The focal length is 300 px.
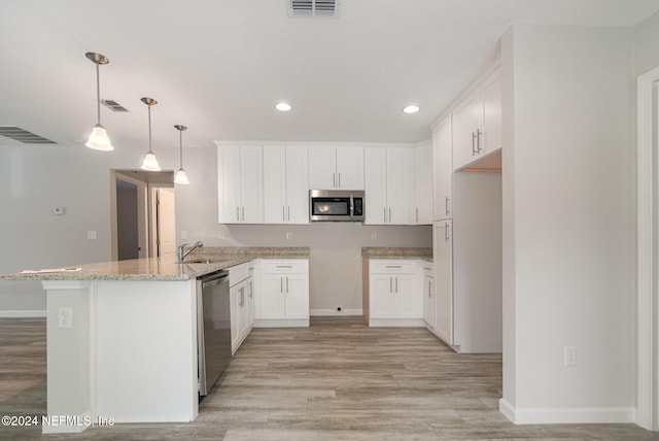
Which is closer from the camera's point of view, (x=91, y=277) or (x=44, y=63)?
(x=91, y=277)

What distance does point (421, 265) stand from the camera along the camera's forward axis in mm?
3902

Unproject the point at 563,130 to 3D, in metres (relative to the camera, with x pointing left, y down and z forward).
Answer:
(-1.50, -0.58, 1.92)

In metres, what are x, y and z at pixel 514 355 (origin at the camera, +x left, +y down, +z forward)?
(-1.17, 0.86, 1.91)

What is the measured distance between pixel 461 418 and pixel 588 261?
1297 millimetres

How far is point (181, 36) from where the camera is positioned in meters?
1.94

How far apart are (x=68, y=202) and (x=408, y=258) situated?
498cm

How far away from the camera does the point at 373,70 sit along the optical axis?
237 centimetres

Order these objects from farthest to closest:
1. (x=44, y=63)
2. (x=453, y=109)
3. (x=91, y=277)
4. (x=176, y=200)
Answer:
(x=176, y=200) > (x=453, y=109) > (x=44, y=63) > (x=91, y=277)

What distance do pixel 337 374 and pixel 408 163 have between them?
2925 mm

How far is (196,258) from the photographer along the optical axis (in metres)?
4.33

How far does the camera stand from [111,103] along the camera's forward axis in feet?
9.64

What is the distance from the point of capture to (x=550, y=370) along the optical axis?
6.23 ft

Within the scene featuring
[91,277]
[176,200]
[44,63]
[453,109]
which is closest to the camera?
[91,277]

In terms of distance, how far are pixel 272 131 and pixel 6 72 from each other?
2296mm

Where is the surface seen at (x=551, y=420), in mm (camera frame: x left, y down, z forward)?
(-1400, 1263, 1893)

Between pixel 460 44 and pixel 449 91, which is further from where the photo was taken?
pixel 449 91

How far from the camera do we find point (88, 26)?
1.85m

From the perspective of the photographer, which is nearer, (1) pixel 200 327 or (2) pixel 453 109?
(1) pixel 200 327

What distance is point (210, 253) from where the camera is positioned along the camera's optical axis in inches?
175

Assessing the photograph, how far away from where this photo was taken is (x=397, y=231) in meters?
4.61

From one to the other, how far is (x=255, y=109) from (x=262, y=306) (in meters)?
2.40

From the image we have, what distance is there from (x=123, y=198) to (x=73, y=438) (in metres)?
6.11
